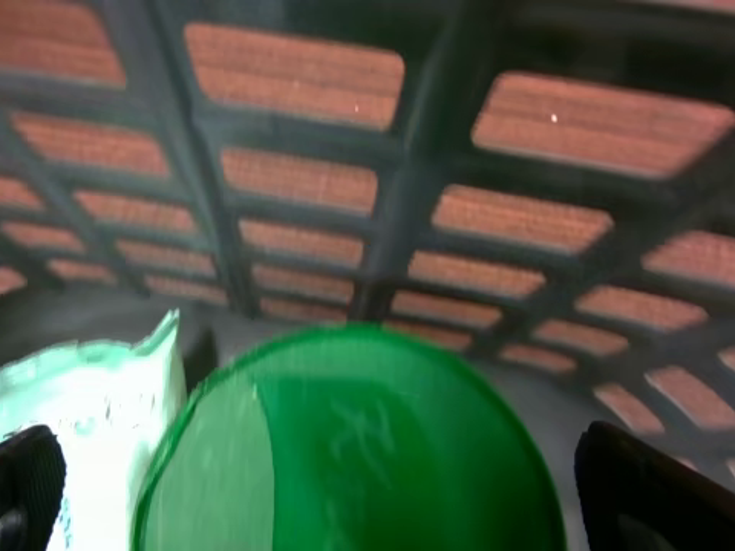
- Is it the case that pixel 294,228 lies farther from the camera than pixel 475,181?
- Yes.
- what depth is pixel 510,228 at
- Looks like 8.4 cm.
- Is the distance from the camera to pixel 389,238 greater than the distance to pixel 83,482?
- No.
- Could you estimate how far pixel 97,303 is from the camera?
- 15.6 cm.
